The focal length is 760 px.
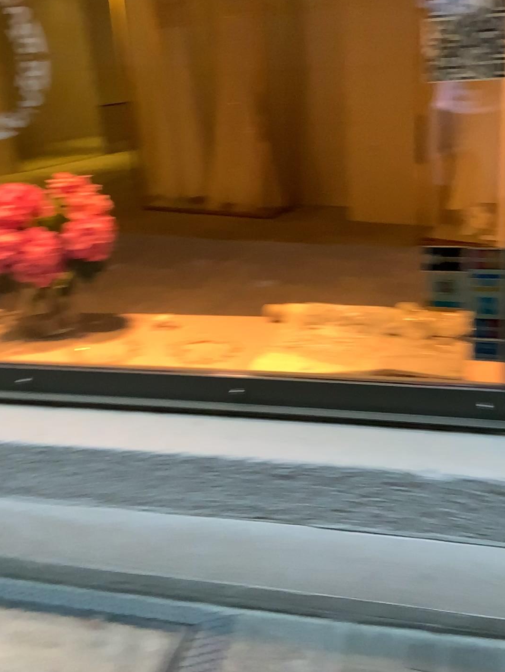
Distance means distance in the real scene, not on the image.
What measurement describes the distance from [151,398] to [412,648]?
77 cm

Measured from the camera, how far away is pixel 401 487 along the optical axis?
1.51 metres

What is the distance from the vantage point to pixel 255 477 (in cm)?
160

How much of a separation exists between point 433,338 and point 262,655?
0.80 metres

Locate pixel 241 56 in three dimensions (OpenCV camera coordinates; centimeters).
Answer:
(-7, -159, 425)

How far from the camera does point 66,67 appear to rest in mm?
4639

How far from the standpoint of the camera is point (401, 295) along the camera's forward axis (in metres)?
3.59

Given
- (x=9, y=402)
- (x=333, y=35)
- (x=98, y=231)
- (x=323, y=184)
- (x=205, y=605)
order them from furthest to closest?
(x=323, y=184) > (x=333, y=35) > (x=98, y=231) > (x=9, y=402) > (x=205, y=605)

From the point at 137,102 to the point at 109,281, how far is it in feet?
4.08

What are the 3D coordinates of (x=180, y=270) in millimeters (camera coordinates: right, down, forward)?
(-392, -359, 4149)

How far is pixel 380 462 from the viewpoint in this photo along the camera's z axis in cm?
152

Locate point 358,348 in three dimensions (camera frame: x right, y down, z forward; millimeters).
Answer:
(255, 31, 1819)

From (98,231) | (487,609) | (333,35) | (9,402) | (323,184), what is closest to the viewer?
(487,609)

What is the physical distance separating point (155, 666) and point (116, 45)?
383 centimetres

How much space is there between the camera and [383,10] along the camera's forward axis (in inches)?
155

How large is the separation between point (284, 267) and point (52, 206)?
2.21 metres

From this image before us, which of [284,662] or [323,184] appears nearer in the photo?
[284,662]

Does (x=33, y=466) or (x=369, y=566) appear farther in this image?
(x=33, y=466)

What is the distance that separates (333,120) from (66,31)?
1763 mm

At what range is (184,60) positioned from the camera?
4365 millimetres

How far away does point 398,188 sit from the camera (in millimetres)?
4261

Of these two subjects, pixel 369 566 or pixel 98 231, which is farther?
pixel 98 231

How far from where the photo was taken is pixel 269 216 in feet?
14.8
